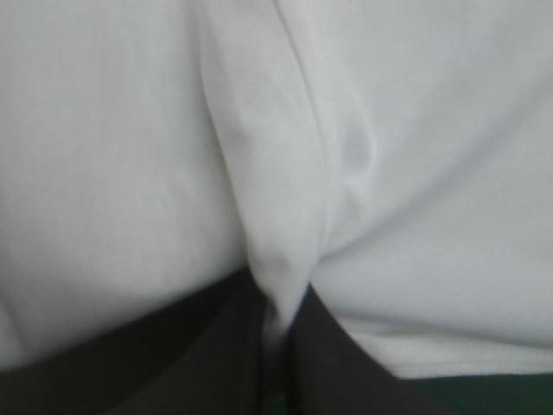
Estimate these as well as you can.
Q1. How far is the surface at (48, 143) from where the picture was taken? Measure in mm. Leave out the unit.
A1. 110

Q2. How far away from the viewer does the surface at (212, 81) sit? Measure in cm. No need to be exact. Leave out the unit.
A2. 11

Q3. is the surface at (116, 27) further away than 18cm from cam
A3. No.

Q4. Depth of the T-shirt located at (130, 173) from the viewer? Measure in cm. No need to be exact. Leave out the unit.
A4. 11

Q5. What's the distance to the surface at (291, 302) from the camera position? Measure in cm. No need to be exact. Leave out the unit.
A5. 10

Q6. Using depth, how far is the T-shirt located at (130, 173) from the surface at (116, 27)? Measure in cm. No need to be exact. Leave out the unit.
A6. 4

